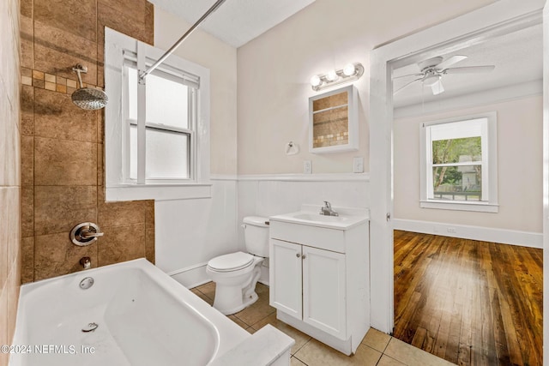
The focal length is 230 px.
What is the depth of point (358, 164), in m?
1.799
